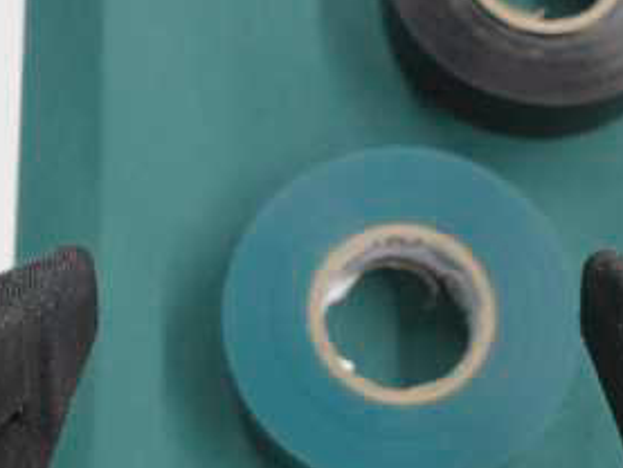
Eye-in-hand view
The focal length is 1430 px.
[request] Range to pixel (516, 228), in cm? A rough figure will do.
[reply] Roughly 29 cm from the viewpoint.
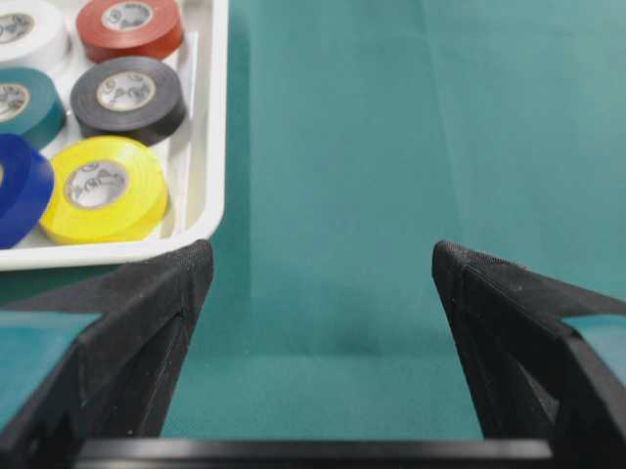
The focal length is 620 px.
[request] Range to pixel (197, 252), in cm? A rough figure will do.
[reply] Roughly 15 cm from the viewpoint.
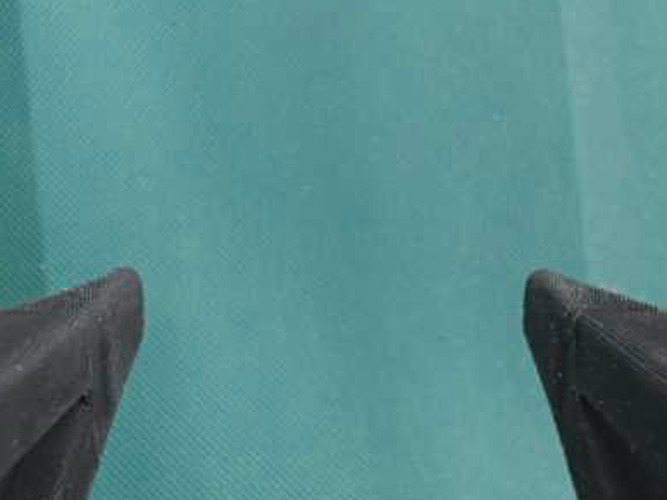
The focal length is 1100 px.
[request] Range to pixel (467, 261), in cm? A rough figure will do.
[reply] Roughly 25 cm from the viewpoint.
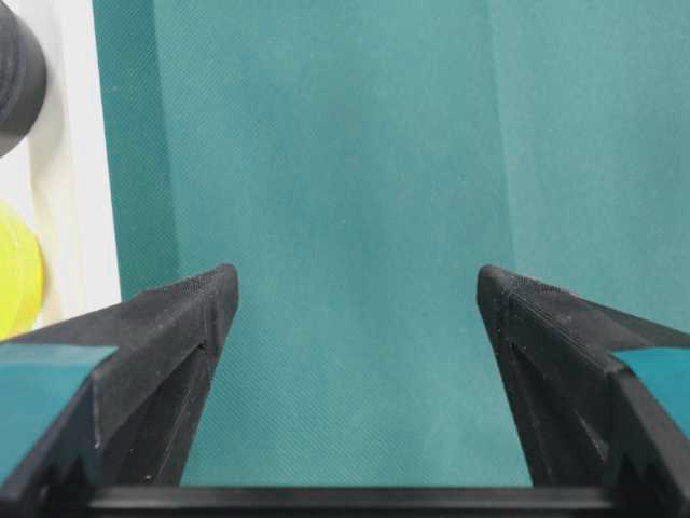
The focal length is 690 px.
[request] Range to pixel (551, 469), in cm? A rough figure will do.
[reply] Roughly 12 cm from the viewpoint.
